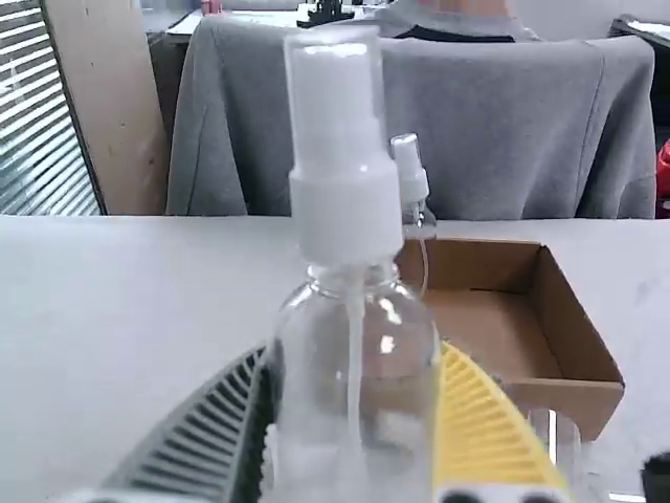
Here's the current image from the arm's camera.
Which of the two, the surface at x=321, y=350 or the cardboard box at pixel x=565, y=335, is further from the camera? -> cardboard box at pixel x=565, y=335
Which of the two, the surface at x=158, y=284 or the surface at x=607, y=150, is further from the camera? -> surface at x=607, y=150
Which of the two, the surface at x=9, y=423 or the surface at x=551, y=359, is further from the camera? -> surface at x=551, y=359
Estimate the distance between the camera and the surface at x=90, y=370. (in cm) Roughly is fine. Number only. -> 41
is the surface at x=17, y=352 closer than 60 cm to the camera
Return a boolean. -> true
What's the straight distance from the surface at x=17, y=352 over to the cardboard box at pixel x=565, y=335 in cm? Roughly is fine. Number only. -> 49
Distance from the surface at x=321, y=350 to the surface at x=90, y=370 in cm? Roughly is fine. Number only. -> 38
